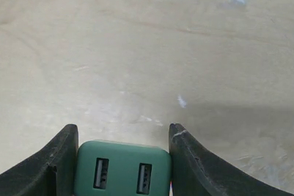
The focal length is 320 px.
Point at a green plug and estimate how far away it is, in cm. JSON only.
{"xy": [123, 174], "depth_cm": 12.0}
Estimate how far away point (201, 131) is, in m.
0.197
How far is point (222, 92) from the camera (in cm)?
19.2
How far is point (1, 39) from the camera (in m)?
0.259
